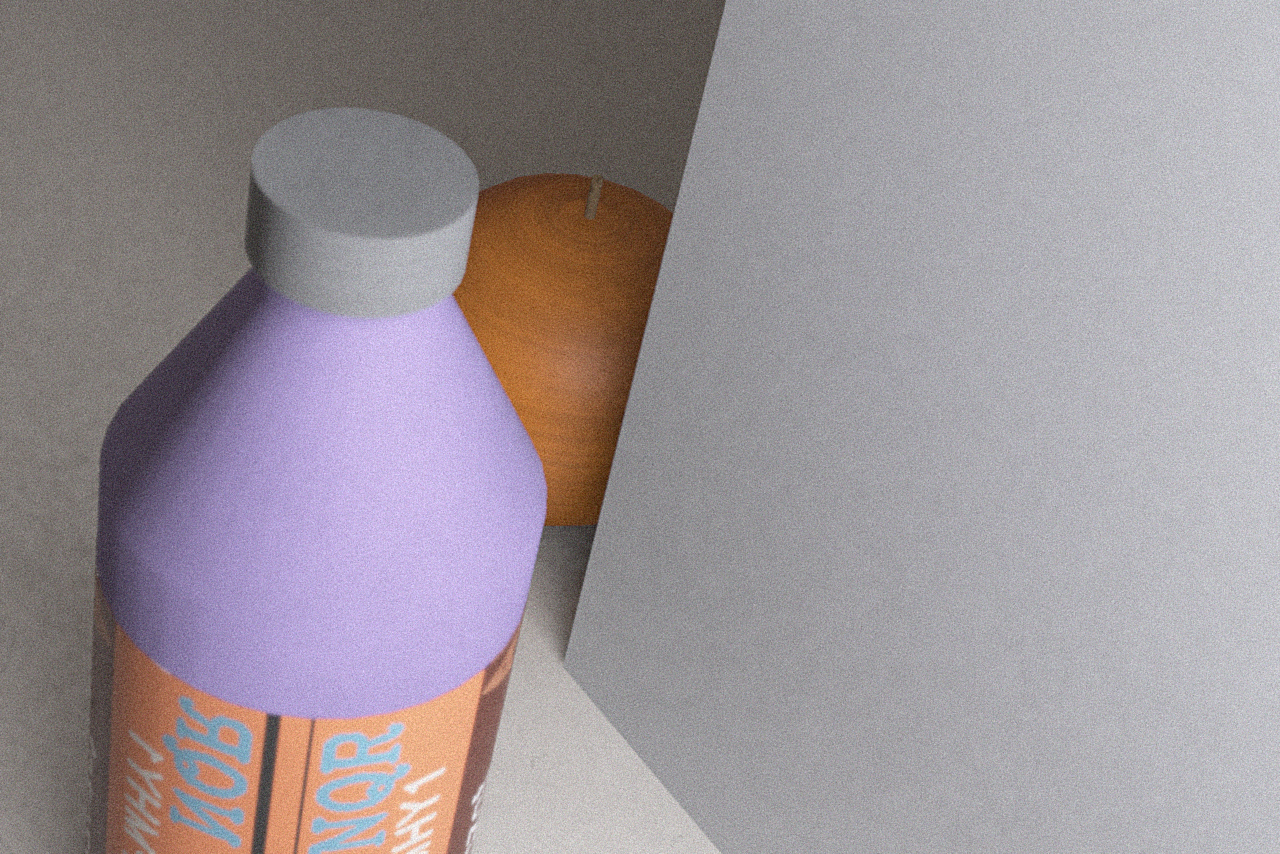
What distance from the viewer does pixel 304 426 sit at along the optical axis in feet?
0.928

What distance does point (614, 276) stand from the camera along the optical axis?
1.477ft

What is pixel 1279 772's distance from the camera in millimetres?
305

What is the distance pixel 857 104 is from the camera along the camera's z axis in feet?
1.107

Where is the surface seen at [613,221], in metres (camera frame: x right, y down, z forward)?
(-0.006, -0.045, 0.461)

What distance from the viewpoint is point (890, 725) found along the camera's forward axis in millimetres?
375

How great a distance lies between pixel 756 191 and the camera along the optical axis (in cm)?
36.4

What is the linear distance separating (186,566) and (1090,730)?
144 millimetres

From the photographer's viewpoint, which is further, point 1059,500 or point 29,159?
point 29,159

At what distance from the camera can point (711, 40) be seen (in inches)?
26.88

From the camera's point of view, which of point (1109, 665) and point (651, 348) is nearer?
point (1109, 665)

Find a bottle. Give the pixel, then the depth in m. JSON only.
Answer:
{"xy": [315, 527], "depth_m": 0.286}

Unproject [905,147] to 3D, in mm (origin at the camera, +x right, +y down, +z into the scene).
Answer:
(42, -44, 331)

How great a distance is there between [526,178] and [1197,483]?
21.4 centimetres

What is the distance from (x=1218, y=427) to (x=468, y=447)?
0.105 metres

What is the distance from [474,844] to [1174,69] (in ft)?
0.711

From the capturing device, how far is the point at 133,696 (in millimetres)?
311

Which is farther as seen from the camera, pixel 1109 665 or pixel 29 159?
pixel 29 159
